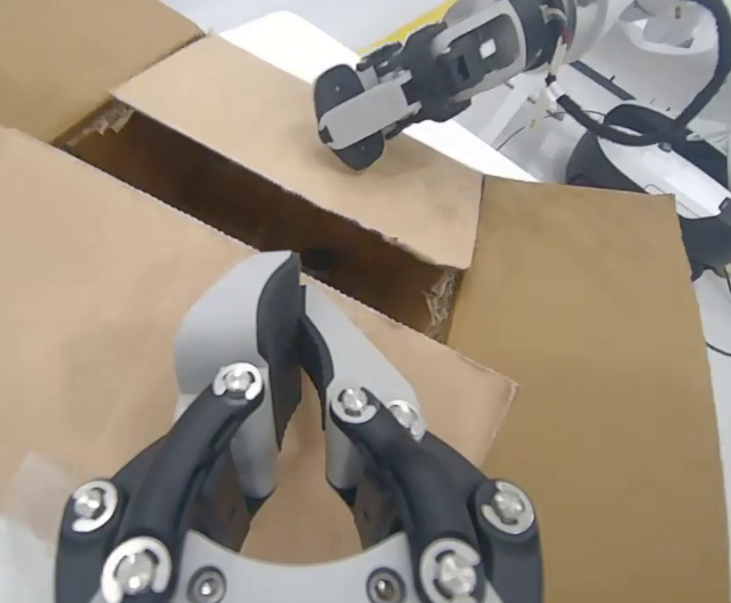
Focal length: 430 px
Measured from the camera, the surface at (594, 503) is 7.0 inches away.
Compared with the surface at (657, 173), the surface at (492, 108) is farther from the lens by 19.8 inches.
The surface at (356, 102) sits 8.8 inches from the camera.
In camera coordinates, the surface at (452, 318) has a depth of 9.5 inches.
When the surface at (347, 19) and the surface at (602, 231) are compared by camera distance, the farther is the surface at (347, 19).
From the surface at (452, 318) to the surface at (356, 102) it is 5.0 inches.
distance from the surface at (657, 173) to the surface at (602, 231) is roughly 62.3 inches
